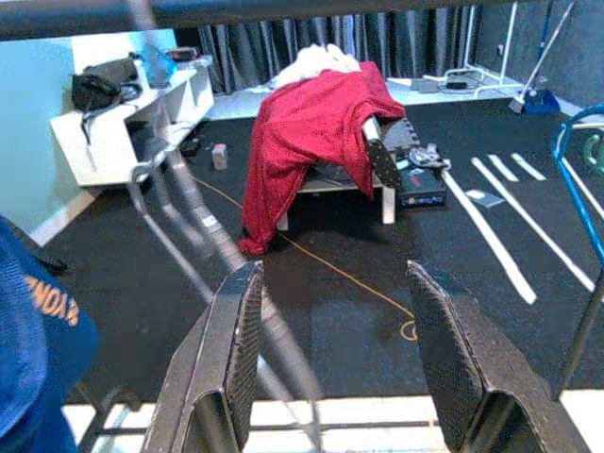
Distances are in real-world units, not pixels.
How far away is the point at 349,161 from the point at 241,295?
1.16 meters

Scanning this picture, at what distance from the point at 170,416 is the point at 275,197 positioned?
1.24 m

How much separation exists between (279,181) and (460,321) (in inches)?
47.25

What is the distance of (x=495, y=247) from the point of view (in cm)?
135.7

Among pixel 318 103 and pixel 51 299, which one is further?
pixel 318 103

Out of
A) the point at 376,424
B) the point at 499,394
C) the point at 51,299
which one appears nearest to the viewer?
the point at 499,394

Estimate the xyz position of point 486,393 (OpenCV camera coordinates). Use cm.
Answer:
(3.3, 3.1, 7.0)

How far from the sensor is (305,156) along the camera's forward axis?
1238 mm

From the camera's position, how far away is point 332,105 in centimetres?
136.8

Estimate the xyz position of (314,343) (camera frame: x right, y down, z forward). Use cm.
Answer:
(3.8, 34.0, 108.6)

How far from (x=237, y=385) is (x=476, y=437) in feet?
0.16

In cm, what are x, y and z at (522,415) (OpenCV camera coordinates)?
(3.8, 3.3, 6.6)

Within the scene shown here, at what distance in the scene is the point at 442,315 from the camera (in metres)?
0.09

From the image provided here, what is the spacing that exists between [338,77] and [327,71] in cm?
10.0

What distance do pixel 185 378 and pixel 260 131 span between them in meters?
1.30

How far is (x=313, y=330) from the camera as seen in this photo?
3.695 ft

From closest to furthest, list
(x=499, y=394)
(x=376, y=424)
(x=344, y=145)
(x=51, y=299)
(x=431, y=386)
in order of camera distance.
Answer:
(x=499, y=394), (x=431, y=386), (x=51, y=299), (x=376, y=424), (x=344, y=145)

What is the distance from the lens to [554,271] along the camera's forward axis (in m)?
1.23

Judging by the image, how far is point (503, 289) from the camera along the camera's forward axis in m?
1.19

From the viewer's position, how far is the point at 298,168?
1257mm

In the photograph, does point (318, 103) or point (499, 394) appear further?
point (318, 103)

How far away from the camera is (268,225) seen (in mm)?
1381

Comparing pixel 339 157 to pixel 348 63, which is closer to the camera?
pixel 339 157
